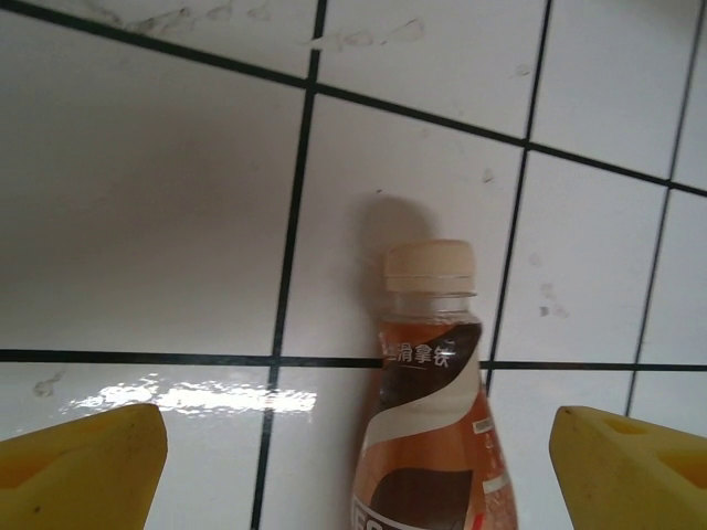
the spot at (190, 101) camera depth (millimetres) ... 140
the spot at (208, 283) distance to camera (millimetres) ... 149
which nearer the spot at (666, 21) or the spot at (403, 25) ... spot at (403, 25)
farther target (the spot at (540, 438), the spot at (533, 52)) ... spot at (540, 438)
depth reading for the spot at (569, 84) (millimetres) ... 197
